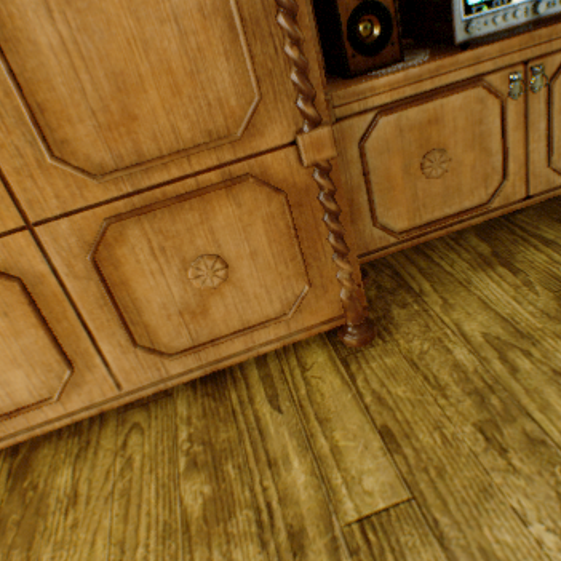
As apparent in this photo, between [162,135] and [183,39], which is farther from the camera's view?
[162,135]

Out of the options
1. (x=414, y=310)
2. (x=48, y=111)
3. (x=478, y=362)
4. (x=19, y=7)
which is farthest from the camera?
(x=414, y=310)

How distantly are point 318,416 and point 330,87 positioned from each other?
0.91 metres

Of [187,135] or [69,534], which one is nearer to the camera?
[187,135]

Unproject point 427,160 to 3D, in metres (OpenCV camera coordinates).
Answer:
(0.45, -0.37, 1.53)

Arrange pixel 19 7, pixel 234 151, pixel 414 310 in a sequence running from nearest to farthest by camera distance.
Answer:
pixel 19 7, pixel 234 151, pixel 414 310

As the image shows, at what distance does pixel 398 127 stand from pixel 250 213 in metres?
0.57

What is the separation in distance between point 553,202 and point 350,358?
1015mm

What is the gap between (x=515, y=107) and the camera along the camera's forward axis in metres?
1.51

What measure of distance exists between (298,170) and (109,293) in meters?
0.52

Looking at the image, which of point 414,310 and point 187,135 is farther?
point 414,310

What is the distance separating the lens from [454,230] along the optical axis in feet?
5.51

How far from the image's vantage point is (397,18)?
1.41 meters

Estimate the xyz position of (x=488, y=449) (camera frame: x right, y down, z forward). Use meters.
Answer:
(0.43, 0.35, 1.06)

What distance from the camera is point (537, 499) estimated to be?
952 mm

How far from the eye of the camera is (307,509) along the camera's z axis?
1.06 m

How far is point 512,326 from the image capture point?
52.5 inches

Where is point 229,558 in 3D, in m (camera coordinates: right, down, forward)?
(-0.10, 0.53, 1.02)

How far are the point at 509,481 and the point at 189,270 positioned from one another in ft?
2.68

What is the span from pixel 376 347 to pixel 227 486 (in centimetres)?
53

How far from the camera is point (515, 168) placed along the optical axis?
1.62m

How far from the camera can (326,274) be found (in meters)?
1.33

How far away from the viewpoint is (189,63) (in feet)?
3.35
